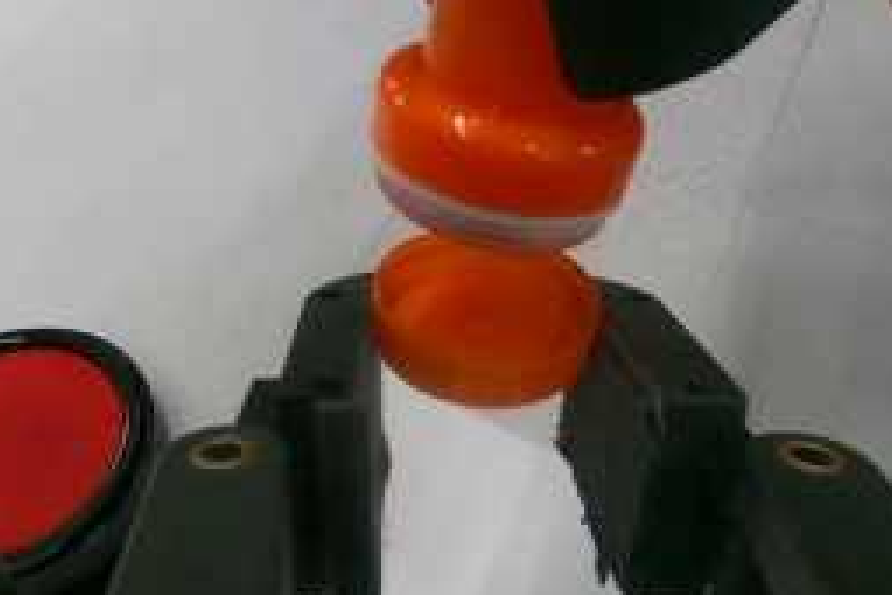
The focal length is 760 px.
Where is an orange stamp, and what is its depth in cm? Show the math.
Location: (505, 113)
Edge pixels: (413, 46), (596, 229)
Size in the image = √((596 − 413)² + (229 − 46)²) = 259 px
True size ≈ 2.6 cm
Depth = focal length × true size ÷ size in the image = 760 × 2.6 ÷ 259 = 7.6 cm
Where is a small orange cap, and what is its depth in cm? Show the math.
Location: (487, 320)
Edge pixels: (376, 308), (594, 344)
Size in the image = √((594 − 376)² + (344 − 308)²) = 221 px
True size ≈ 2.5 cm
Depth = focal length × true size ÷ size in the image = 760 × 2.5 ÷ 221 = 8.6 cm
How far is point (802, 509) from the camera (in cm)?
6.7
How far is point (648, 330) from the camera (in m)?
0.090
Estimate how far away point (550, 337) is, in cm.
8.6
